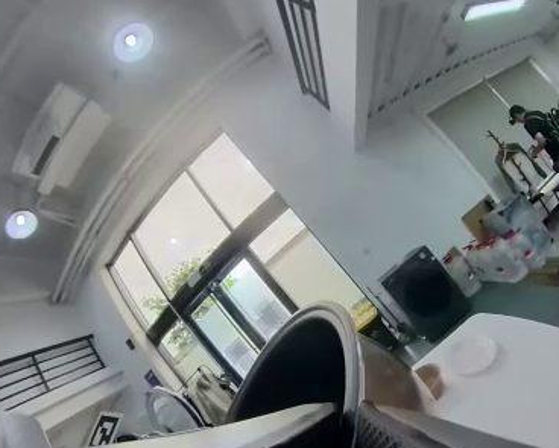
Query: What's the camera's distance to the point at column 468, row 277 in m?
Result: about 2.02 m
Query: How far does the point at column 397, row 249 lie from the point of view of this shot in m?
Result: about 2.94 m
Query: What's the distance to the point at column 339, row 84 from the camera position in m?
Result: about 2.45 m
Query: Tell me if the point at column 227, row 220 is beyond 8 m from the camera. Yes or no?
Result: no
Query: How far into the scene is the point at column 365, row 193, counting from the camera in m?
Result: about 3.27 m
